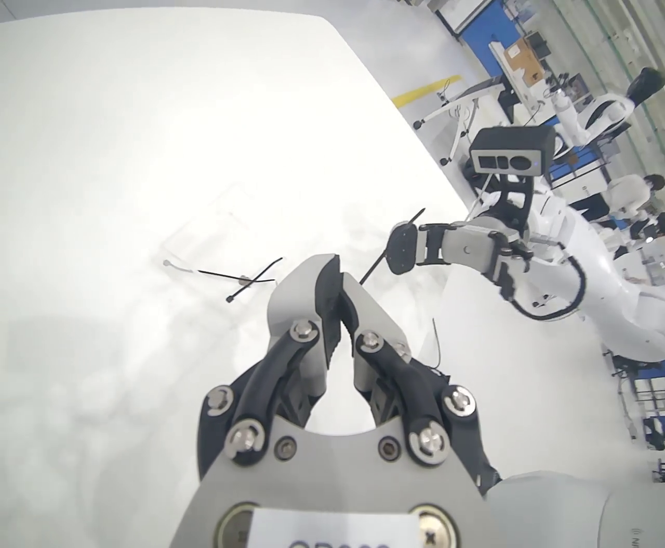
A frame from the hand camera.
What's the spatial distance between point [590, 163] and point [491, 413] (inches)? 195.2 inches.
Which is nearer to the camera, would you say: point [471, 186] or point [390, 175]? Point [390, 175].
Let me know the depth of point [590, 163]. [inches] 154.8 inches.
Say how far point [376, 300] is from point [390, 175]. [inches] 10.5 inches.
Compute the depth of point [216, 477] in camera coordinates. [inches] 2.2 inches.
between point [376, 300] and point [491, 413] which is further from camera Point [491, 413].
